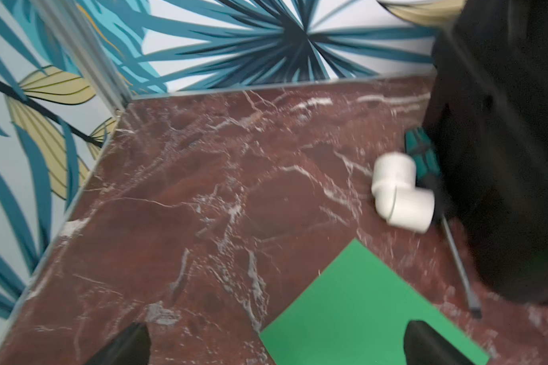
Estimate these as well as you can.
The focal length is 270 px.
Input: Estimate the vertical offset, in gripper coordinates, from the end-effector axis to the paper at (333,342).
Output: It's 108 mm down in the gripper's frame.
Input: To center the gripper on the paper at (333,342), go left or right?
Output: Easy: right.
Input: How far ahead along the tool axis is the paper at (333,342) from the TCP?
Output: 68 mm or so.
